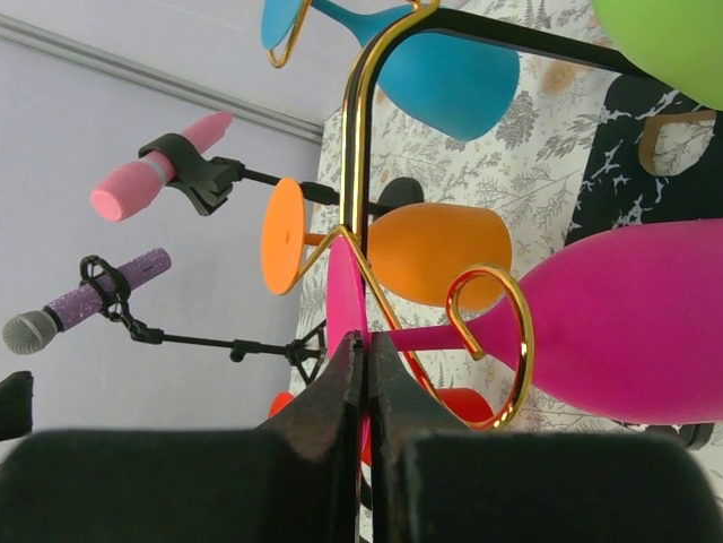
Operator: quick check: point (721, 472) or point (134, 424) closer to cam?
Robot: Point (721, 472)
Operator: Please report the distance between the lens and point (28, 181). Report lengths in cm.
Robot: Approx. 80.4 centimetres
Operator: Report the depth value at point (58, 277). Report lengths in cm.
Robot: Approx. 81.2 centimetres
Operator: need distance point (58, 277) to point (134, 424)
Report lengths in cm.
Robot: Approx. 27.9 centimetres
